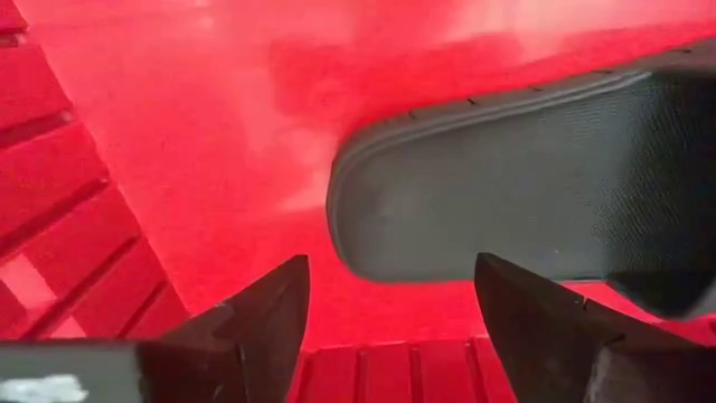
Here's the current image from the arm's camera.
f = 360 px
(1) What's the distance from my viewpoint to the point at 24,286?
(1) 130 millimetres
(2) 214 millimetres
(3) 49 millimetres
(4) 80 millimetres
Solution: 1
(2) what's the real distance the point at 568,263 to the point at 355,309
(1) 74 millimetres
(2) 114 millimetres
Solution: 2
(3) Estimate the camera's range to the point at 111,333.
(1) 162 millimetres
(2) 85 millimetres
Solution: 1
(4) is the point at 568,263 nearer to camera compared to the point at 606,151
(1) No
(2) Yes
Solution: 1
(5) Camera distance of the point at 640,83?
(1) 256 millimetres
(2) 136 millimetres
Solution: 2
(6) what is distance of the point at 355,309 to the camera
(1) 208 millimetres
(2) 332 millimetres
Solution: 1
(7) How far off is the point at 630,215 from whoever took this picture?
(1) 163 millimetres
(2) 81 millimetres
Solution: 1
